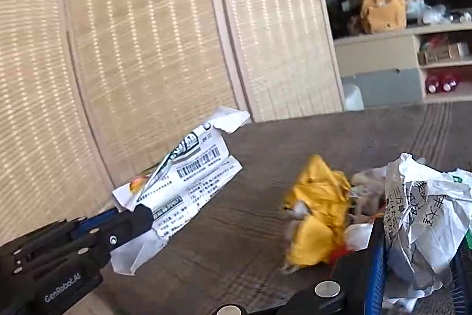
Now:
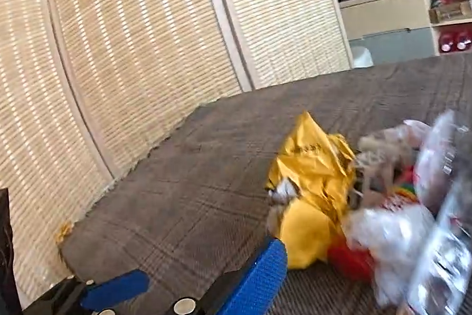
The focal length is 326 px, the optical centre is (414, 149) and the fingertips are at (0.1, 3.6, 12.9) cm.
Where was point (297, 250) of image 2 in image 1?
[309, 252]
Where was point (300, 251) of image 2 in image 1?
[311, 252]
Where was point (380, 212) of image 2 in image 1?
[369, 226]
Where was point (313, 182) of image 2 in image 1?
[321, 205]
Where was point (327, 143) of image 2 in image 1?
[332, 177]
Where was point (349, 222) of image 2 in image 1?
[347, 233]
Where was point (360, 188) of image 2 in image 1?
[354, 212]
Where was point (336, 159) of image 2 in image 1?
[337, 189]
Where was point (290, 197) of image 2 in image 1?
[304, 214]
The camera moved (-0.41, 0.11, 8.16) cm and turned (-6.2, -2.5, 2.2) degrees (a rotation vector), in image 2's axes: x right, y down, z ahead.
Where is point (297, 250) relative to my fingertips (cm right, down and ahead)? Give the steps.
Same point in image 1: (309, 252)
Lens distortion: significant, but it mostly cancels in the depth
With the camera's turn undone = (309, 252) rotated by (6.2, 2.5, -2.2) degrees = (330, 217)
Shift in x = 330 - 297 = 33 px
Pixels from centre = 330 - 414 = -84 px
Depth = (focal length * move right - pixels from centre * move ahead) / shift = (326 * (-0.41) - (-84) * 8.16) / 33 = (-133.66 - (-685.44)) / 33 = 551.78 / 33 = 16.7 cm
Right of the camera ~ -6.5 cm
Down from the camera ~ 5.6 cm
From the fingertips = (right, down, depth) - fingertips = (-6.5, 5.6, 16.7) - (0.1, 3.6, 12.9) = (-6.6, 2.0, 3.8) cm
Between the fingers? no
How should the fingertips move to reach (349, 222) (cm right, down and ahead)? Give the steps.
Same point in image 1: (347, 233)
Lens distortion: small
With the camera's turn undone = (347, 233) rotated by (6.2, 2.5, -2.2) degrees = (366, 198)
Shift in y = 198 - 222 = -24 px
Pixels from centre = 198 - 149 = 49 px
Depth = (focal length * move down - pixels from centre * move ahead) / shift = (326 * 0.11 - 49 * 8.16) / (-24) = (35.86 - 399.84) / (-24) = -363.98 / (-24) = 15.2 cm
Right of the camera = (x - centre x) * depth / focal length = (349 - 414) * 15.2 / 326 = -3.0 cm
Down from the camera = (y - centre y) * depth / focal length = (222 - 149) * 15.2 / 326 = 3.4 cm
From the fingertips = (right, down, depth) - fingertips = (-3.0, 3.4, 15.2) - (0.1, 3.6, 12.9) = (-3.1, -0.2, 2.3) cm
Between the fingers? no
